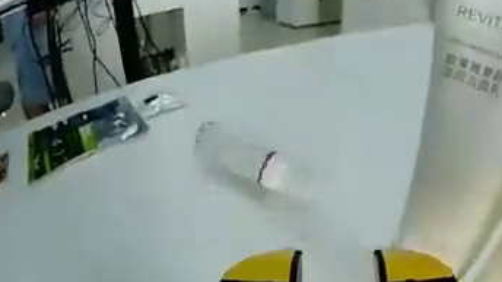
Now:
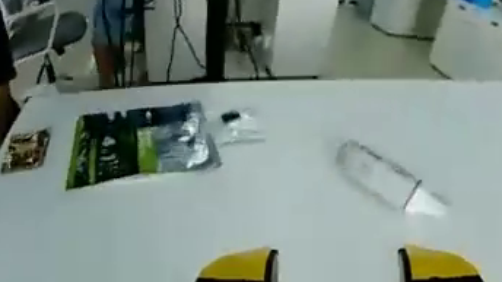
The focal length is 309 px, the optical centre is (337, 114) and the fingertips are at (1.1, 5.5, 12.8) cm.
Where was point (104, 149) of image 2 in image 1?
[54, 148]
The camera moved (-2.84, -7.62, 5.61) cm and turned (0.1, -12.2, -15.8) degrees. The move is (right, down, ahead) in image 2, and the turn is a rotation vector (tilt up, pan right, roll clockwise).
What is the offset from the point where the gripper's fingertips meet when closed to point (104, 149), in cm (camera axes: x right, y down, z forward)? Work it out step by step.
In image 1: (54, 148)
Lens distortion: too large to triangulate
Depth by eye: about 23.9 cm
Right of the camera: about -23.0 cm
Down from the camera: about 3.4 cm
From the fingertips = (right, down, depth) - fingertips = (-23.0, 3.4, 23.9) - (1.1, 5.5, 12.8) = (-24.1, -2.1, 11.1) cm
Between the fingers? no
